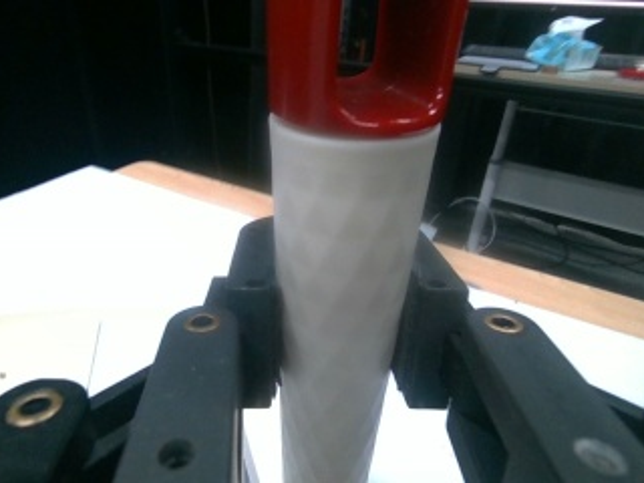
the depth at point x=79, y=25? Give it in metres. 1.21 meters
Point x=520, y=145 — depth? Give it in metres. 1.56 meters
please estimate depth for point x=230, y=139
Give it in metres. 1.56 meters
